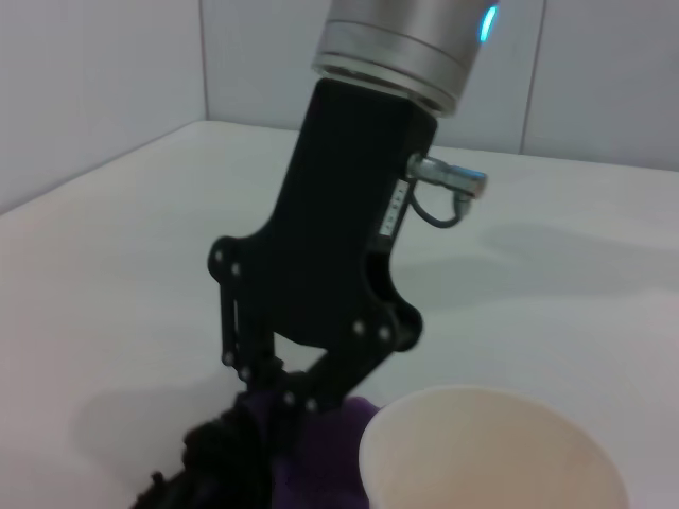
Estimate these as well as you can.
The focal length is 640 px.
Distance of the spot at 668,30 from camera < 1000 millimetres? -> yes
i need the depth for the spot at 337,470
Give it in mm. A rough figure will do. -> Around 281 millimetres.
Estimate, in the real 3D scene, the distance from the spot at 214,153 to the spot at 542,266. Give it in mm. A rough figure will do. -> Estimated: 380 millimetres.
please estimate depth for the spot at 262,38
Give it in mm. A rough figure will do. -> Its depth is about 773 millimetres.
